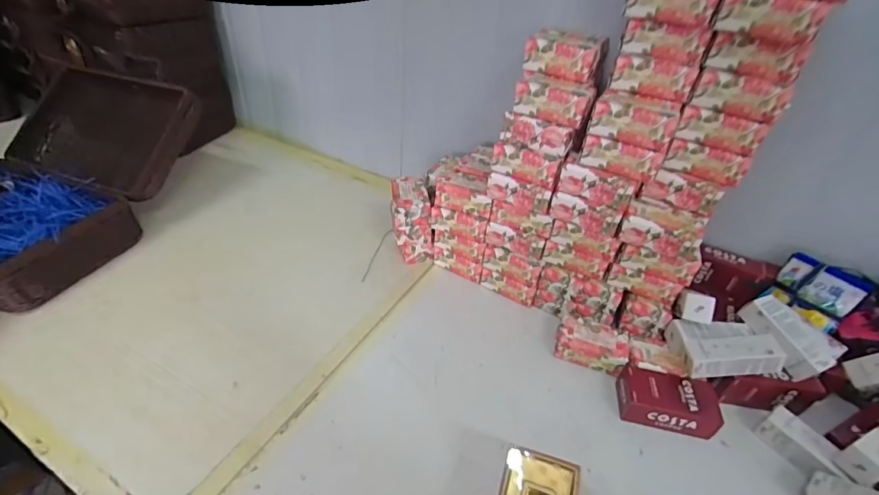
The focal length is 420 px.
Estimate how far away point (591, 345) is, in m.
0.559
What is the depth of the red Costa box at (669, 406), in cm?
52.0
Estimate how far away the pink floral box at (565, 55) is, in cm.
57.3
